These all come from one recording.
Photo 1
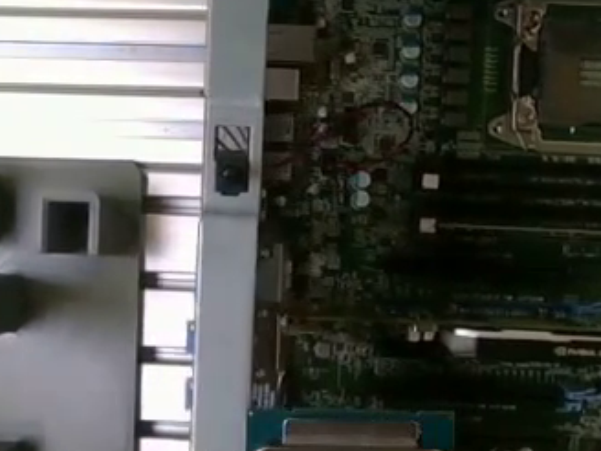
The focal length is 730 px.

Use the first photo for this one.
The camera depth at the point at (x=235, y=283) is 8.1 inches.
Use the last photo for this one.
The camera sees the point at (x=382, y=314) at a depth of 14.0 inches.
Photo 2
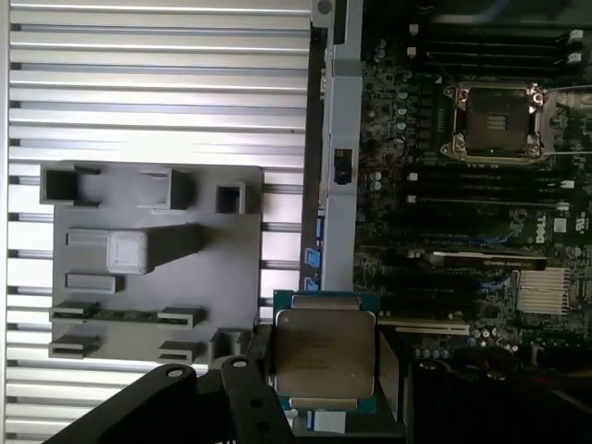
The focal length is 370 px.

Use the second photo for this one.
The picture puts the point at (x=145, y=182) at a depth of 14.8 inches.
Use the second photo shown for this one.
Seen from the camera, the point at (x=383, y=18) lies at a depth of 13.3 inches.
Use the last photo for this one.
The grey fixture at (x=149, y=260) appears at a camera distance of 9.5 inches.
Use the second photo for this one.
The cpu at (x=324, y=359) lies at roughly 6.1 inches from the camera.
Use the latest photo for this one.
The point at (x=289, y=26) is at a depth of 14.6 inches.
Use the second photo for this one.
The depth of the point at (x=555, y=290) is 13.7 inches.
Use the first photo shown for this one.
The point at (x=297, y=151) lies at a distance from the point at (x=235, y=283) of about 6.2 inches.
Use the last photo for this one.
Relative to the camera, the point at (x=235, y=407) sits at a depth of 3.4 inches.
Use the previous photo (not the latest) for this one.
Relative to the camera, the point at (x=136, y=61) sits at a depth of 15.1 inches.
